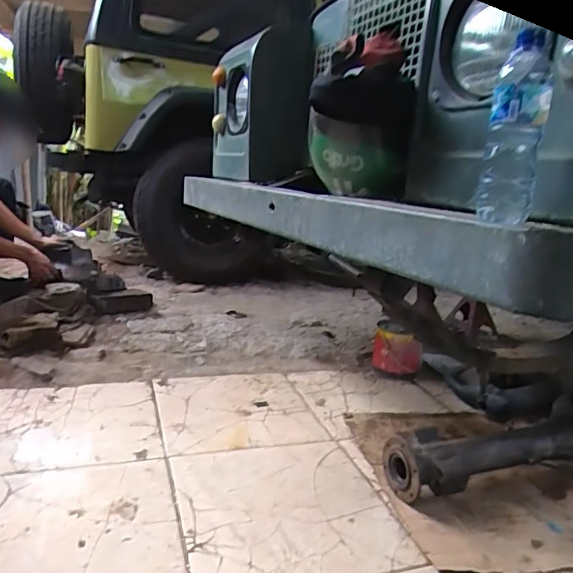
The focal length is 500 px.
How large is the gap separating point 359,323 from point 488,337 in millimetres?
553

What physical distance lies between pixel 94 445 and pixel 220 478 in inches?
11.68

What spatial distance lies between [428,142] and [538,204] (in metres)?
0.28

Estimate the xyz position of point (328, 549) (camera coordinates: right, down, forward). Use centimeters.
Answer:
(7.2, 45.1, 86.2)

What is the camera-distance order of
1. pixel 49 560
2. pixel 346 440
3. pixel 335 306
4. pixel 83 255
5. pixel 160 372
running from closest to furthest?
pixel 49 560 < pixel 346 440 < pixel 160 372 < pixel 83 255 < pixel 335 306

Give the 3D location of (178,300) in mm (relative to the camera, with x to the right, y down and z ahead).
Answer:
(-505, 68, 2349)

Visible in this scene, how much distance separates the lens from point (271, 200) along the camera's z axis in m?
1.17

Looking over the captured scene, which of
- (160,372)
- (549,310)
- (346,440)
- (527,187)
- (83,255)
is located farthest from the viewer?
(83,255)

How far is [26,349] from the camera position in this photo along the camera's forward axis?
1.50 metres

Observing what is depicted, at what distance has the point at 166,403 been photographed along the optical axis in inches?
51.98

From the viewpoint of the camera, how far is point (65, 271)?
77.66 inches

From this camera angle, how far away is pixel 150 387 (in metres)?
1.41

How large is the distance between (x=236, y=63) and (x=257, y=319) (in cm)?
99.3

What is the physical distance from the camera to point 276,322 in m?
2.13

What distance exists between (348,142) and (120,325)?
125.4cm

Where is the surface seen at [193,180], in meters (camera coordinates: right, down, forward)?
(-0.328, -0.375, 1.769)

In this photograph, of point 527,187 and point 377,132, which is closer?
point 527,187

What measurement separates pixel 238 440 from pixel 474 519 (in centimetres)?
52.1

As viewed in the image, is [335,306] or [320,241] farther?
[335,306]

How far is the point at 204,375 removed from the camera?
1503 mm

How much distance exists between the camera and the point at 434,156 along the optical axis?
89.0 centimetres

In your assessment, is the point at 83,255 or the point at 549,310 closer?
the point at 549,310

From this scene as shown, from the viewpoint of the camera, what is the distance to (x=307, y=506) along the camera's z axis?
37.98 inches
